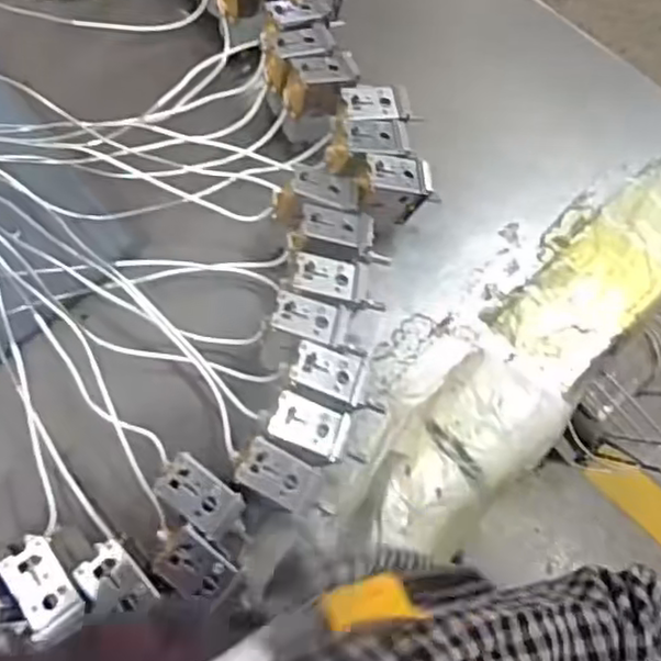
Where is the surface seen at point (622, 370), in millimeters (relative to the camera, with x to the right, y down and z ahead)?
(239, 29, 615)

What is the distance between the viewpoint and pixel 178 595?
324 mm

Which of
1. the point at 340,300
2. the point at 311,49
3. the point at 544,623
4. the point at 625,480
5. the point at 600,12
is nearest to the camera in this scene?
the point at 544,623

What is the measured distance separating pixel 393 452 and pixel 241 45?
28.6cm

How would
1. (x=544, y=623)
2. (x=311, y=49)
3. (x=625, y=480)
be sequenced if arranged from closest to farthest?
(x=544, y=623)
(x=311, y=49)
(x=625, y=480)

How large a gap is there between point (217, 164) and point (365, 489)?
0.687ft

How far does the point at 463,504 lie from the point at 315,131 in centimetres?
24.1

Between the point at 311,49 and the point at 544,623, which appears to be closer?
the point at 544,623

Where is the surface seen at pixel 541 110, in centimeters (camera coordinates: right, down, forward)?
(15.7, -16.6, 53.5)

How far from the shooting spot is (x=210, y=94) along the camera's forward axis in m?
0.486

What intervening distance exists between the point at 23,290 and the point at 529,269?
0.291m

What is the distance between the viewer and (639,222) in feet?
1.515

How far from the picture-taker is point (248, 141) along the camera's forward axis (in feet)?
1.523

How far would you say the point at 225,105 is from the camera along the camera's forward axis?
0.495m

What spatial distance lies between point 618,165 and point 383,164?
176 mm

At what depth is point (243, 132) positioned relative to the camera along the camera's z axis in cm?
46.1

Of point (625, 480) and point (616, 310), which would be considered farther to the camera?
point (625, 480)

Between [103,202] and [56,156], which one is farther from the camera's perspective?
[103,202]

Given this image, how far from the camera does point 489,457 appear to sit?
407 millimetres

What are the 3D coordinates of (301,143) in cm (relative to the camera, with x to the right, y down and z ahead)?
(-1.9, -12.3, 46.4)

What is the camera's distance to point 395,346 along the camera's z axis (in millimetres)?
429

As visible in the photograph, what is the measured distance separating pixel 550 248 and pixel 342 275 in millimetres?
148

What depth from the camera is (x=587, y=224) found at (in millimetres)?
459
